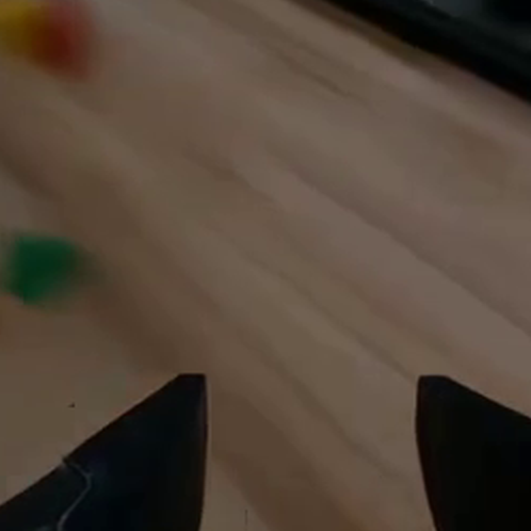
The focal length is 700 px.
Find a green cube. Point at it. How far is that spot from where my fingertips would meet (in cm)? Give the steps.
Where the fingertips would meet: at (317, 400), depth ≈ 10.9 cm
Green cube: at (37, 263), depth ≈ 36.5 cm
Ahead = object depth - fingertip depth = 36.5 - 10.9 = 25.6 cm
Right of the fingertips ≈ -12.3 cm
Down from the fingertips ≈ -2.9 cm
Total distance = sqrt(ahead^2 + right^2 + down^2) = sqrt(25.6^2 + (-12.3)^2 + (-2.9)^2) = 28.5 cm
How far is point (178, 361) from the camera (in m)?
0.327
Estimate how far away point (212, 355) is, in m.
0.327
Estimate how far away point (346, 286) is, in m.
0.343
